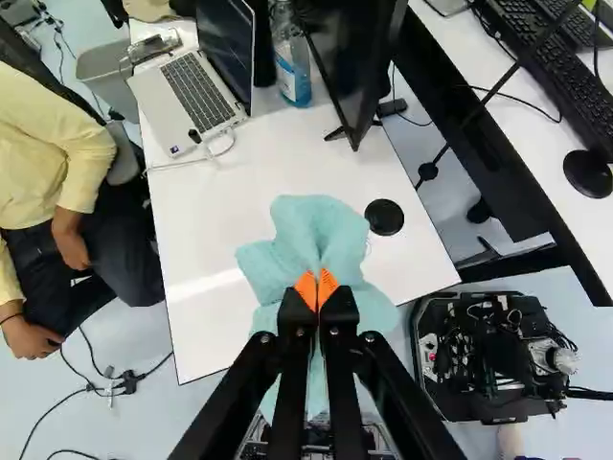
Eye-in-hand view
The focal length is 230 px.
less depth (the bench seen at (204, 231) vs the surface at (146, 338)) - The bench seen at (204, 231).
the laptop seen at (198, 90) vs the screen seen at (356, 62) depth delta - 9.1 in.
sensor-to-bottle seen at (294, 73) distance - 20.4 in.
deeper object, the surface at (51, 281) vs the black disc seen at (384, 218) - The surface at (51, 281).
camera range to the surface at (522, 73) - 16.6 in.
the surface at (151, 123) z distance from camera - 23.2 in.
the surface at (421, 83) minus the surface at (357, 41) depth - 8.5 in.
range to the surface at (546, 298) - 47.0 in.
